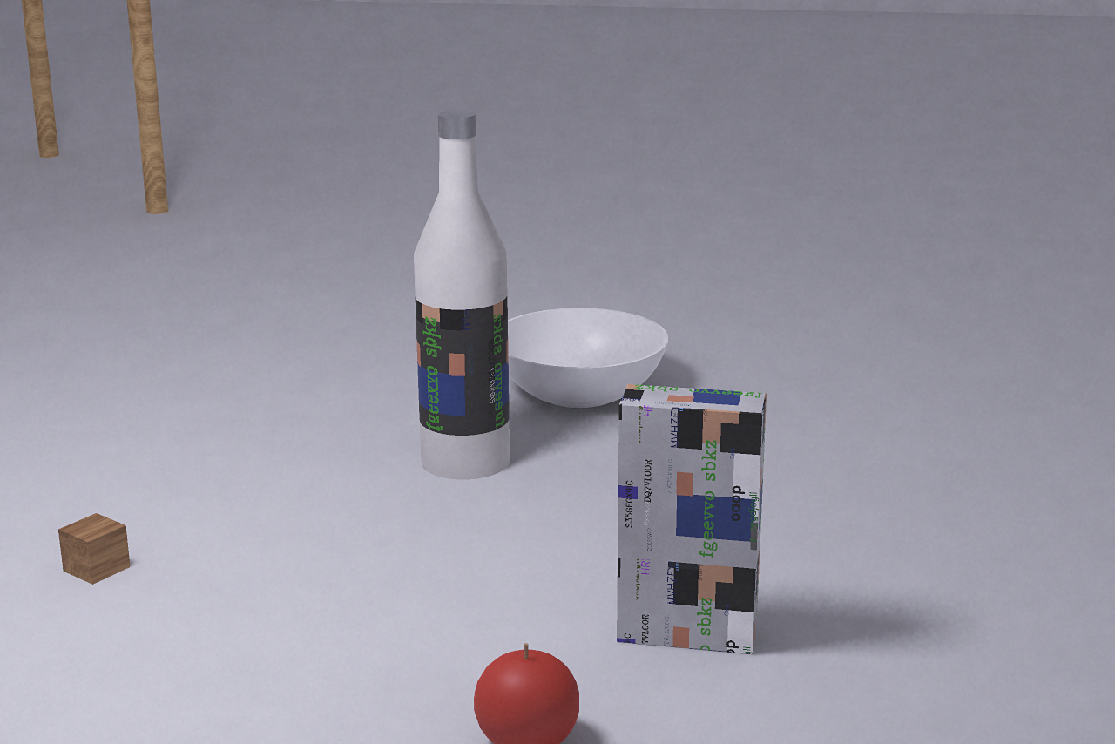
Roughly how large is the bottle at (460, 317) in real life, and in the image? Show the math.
Actual size ≈ 30.6 cm
Edge pixels: (457, 110), (464, 478)
Size in the image = √((464 - 457)² + (478 - 110)²) = 368 px
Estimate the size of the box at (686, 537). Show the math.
Actual size ≈ 18.1 cm
Edge pixels: (682, 647), (693, 389)
Size in the image = √((693 - 682)² + (647 - 389)²) = 258 px
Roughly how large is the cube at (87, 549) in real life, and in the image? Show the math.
Actual size ≈ 4.9 cm
Edge pixels: (61, 553), (127, 544)
Size in the image = √((127 - 61)² + (553 - 544)²) = 67 px
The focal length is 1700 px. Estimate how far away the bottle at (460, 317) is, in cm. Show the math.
Distance = focal length × actual size / size in the image = 1700 × 30.6 / 368 = 141.4 cm
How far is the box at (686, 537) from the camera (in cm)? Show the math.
Distance = focal length × actual size / size in the image = 1700 × 18.1 / 258 = 119.3 cm
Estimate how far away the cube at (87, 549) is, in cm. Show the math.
Distance = focal length × actual size / size in the image = 1700 × 4.9 / 67 = 124.3 cm
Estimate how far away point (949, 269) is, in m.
1.957
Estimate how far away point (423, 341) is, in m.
1.392
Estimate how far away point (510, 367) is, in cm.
154.1
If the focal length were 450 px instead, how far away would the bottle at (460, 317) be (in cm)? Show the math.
Distance = focal length × actual size / size in the image = 450 × 30.6 / 368 = 37.4 cm
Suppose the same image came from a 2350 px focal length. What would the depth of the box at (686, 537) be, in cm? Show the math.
Distance = focal length × actual size / size in the image = 2350 × 18.1 / 258 = 164.9 cm
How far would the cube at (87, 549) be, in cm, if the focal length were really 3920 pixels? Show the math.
Distance = focal length × actual size / size in the image = 3920 × 4.9 / 67 = 286.7 cm
